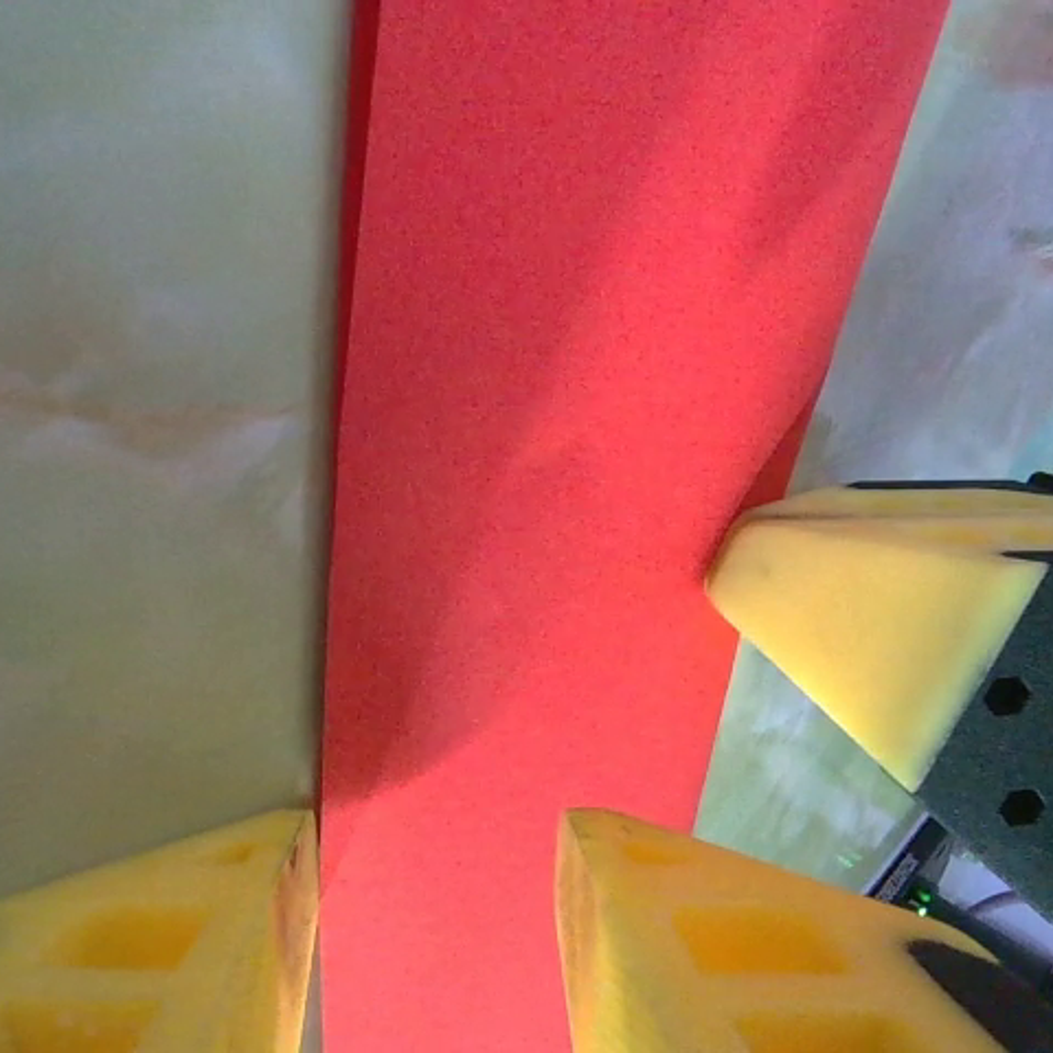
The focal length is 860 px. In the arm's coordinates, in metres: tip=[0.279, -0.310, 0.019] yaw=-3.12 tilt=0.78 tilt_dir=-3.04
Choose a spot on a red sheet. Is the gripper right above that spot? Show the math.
Red sheet: at (437, 931)
Spot straight below the gripper: (392, 763)
Offset right in the image ≈ 0.008 m
Offset up in the image ≈ -0.036 m
Image right, in the arm's axes = (cos(yaw), sin(yaw)) = (cos(-3.12), sin(-3.12)) = (-1.000, -0.022)
Image up, in the arm's axes = (-sin(yaw), cos(yaw)) = (0.022, -1.000)
Move = offset right × image right + offset up × image up = 0.008 × (-1.000, -0.022) + (-0.036) × (0.022, -1.000) = (-0.009, 0.036) m
Goal = tip + move = (0.279, -0.310) + (-0.009, 0.036) = (0.270, -0.274) m
Length of the move = √((-0.009)² + 0.036²) = 0.037 m
Lined up (within 0.02 m)? 0.037 ≥ 0.02, so no
